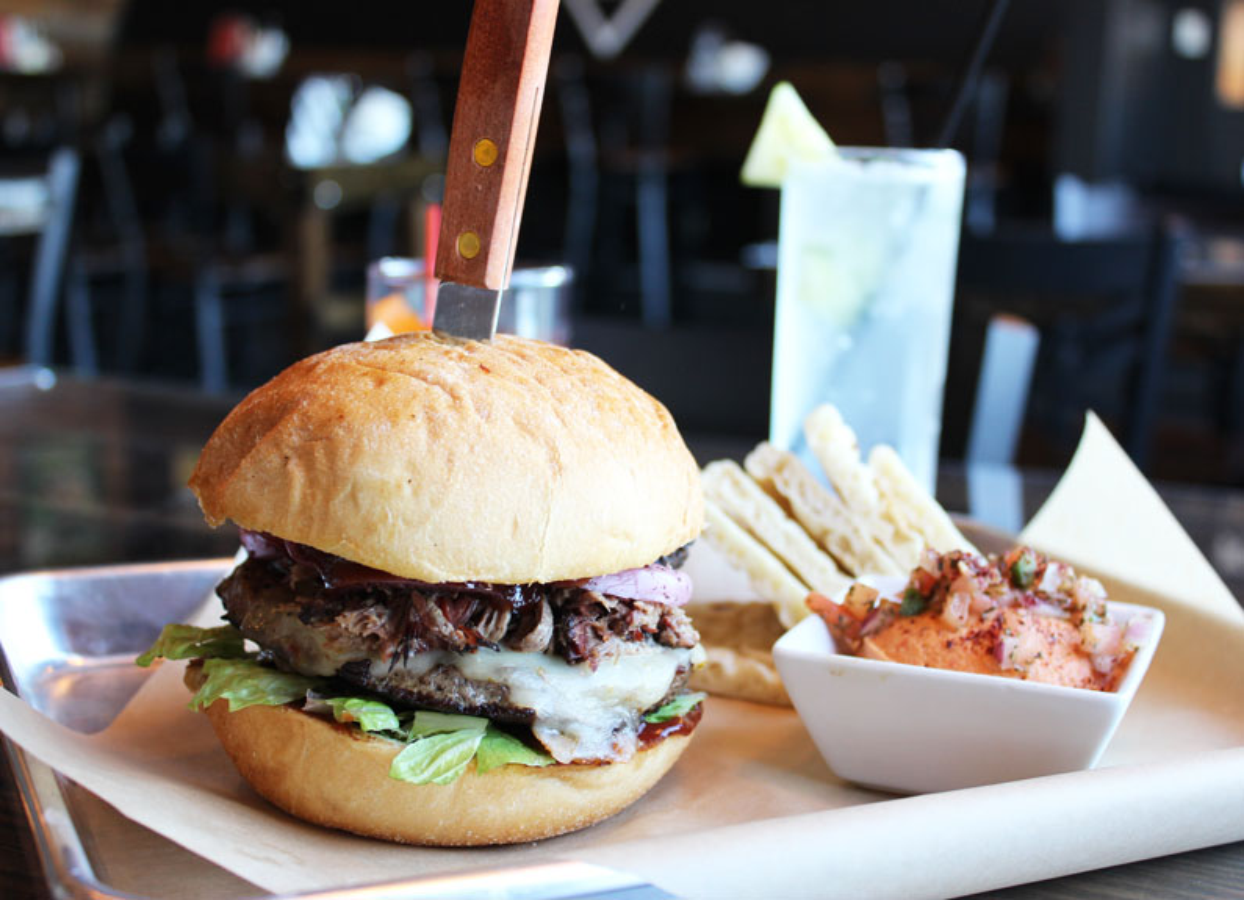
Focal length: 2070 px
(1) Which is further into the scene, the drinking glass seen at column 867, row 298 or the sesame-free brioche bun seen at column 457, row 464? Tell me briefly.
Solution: Probably the drinking glass.
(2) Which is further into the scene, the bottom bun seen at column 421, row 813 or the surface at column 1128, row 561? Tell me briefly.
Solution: Probably the surface at column 1128, row 561.
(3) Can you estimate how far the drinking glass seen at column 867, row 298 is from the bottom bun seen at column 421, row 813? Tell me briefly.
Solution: Around 26.6 centimetres, point to point.
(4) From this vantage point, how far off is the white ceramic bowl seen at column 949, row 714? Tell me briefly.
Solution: Roughly 50.5 centimetres.
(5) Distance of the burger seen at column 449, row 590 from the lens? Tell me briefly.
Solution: 48.8 centimetres or so.
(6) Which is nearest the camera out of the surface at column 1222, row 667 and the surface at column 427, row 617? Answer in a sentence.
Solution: It looks like the surface at column 427, row 617 is nearer.
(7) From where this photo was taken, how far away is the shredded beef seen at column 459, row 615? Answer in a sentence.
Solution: It's about 48.8 centimetres away.
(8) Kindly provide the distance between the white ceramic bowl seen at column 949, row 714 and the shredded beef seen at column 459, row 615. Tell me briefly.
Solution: Estimated: 12.2 centimetres.
